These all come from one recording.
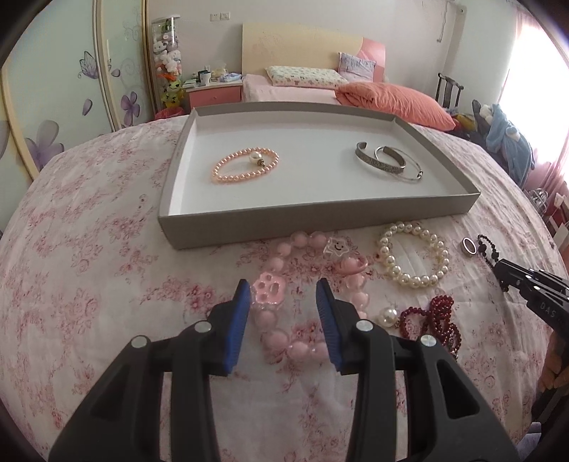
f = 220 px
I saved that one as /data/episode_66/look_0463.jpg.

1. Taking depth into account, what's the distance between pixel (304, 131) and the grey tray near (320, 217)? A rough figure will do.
Around 172 millimetres.
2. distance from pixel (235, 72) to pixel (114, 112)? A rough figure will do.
Around 1165 millimetres.
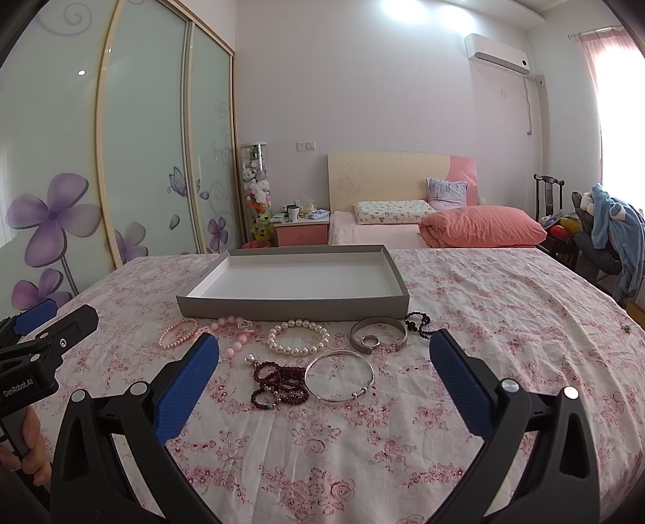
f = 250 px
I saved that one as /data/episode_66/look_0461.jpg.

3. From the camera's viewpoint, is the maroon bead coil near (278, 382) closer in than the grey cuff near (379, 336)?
Yes.
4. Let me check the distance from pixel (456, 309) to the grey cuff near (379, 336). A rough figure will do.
Around 123 millimetres.
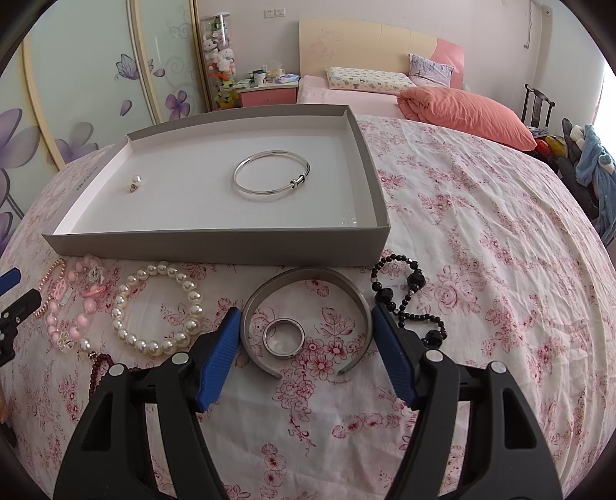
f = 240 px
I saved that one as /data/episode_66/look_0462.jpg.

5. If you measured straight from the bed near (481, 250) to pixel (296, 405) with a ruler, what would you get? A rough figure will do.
Around 163 millimetres.
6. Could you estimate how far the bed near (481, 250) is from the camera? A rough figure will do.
Around 145 millimetres.
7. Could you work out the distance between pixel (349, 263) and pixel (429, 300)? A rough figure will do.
Around 54 millimetres.
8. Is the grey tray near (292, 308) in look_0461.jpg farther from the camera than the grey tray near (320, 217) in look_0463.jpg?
Yes.
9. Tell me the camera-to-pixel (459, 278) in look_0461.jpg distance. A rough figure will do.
Around 394 millimetres.
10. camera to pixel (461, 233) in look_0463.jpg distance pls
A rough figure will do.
Around 182 millimetres.
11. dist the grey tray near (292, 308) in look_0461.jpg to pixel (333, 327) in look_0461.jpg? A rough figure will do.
Around 56 millimetres.
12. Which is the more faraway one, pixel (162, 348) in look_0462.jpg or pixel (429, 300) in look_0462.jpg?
Pixel (429, 300) in look_0462.jpg.
